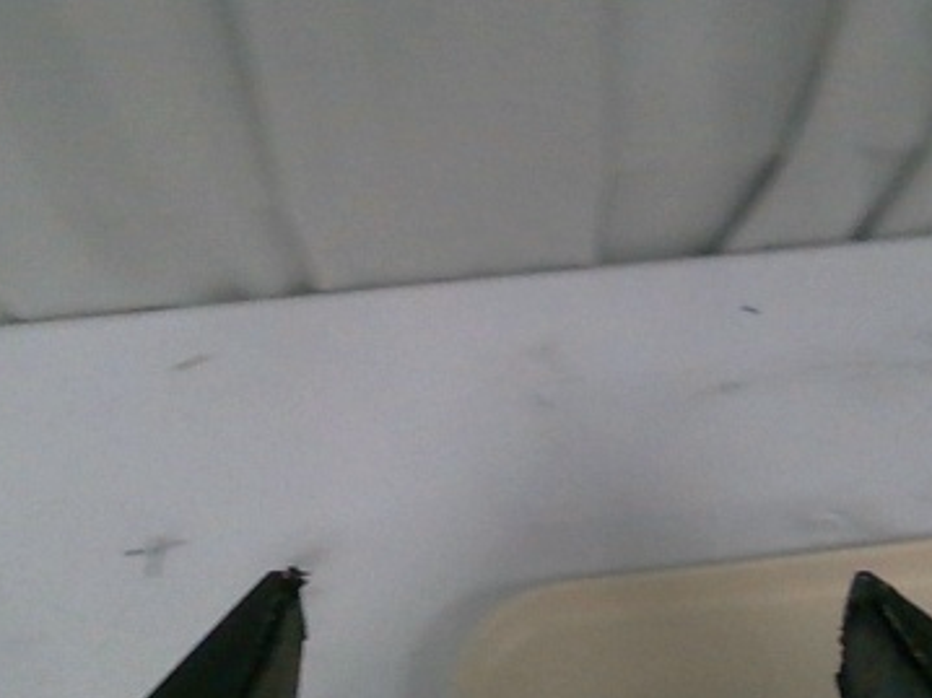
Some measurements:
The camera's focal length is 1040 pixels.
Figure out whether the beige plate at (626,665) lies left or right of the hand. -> right
